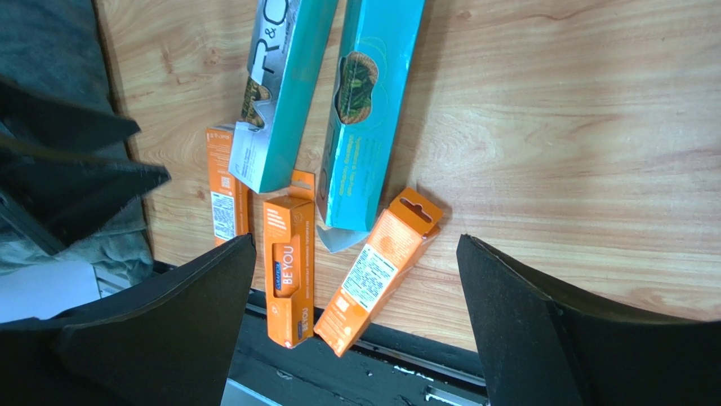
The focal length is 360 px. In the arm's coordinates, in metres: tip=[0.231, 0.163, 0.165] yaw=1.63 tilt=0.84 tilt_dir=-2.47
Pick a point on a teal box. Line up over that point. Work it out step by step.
Teal box: at (372, 110)
Going straight down, the gripper lands at: (467, 185)
Error right in the picture ≈ -0.056 m
Error up in the picture ≈ 0.055 m
Picture right, in the arm's axes = (cos(yaw), sin(yaw)) = (cos(1.63), sin(1.63)) = (-0.059, 0.998)
Picture up, in the arm's axes = (-sin(yaw), cos(yaw)) = (-0.998, -0.059)
Move = error right · picture right + error up · picture up = -0.056 · (-0.059, 0.998) + 0.055 · (-0.998, -0.059) = (-0.052, -0.059) m
Target = tip + move = (0.231, 0.163) + (-0.052, -0.059) = (0.179, 0.104) m
Distance to move = √((-0.052)² + (-0.059)²) = 0.079 m
Lined up to begin with (within 0.02 m)? 0.079 ≥ 0.02, so no
